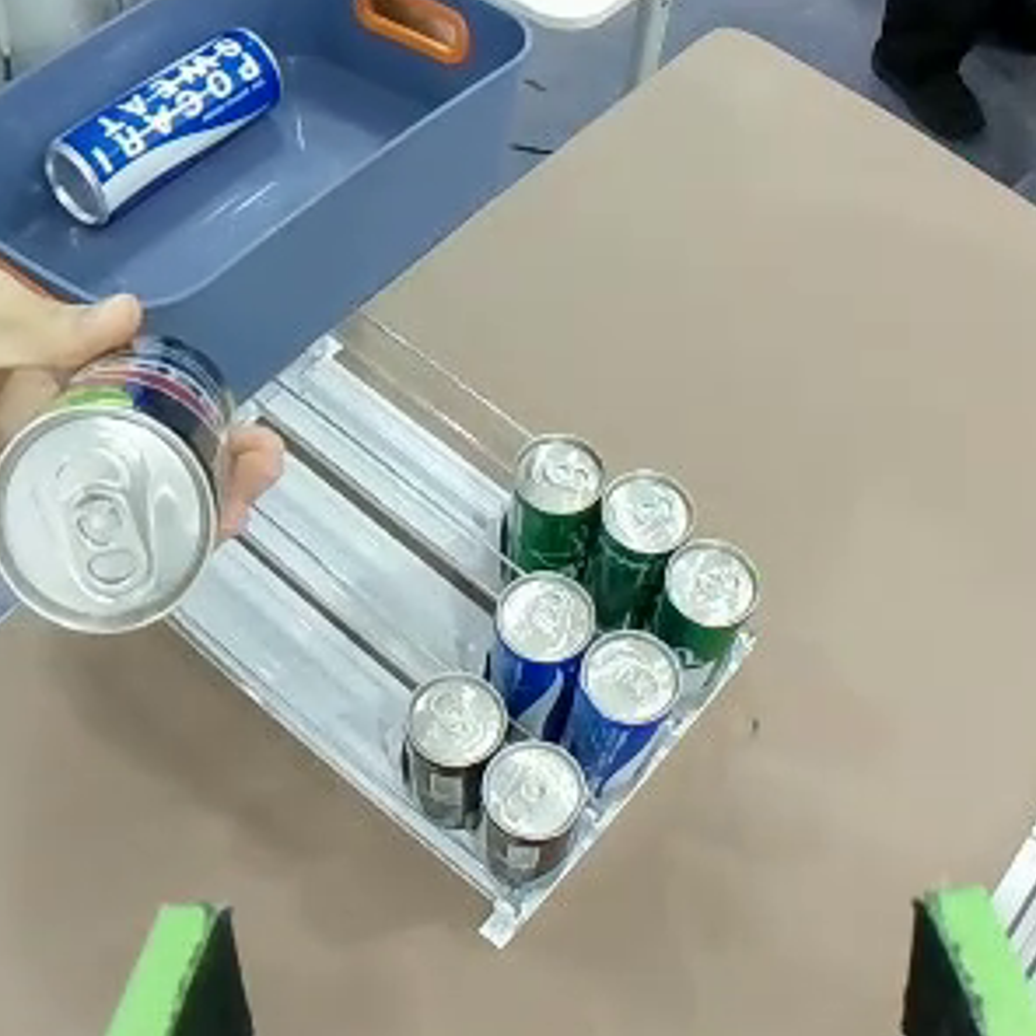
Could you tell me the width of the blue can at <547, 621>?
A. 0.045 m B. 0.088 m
A

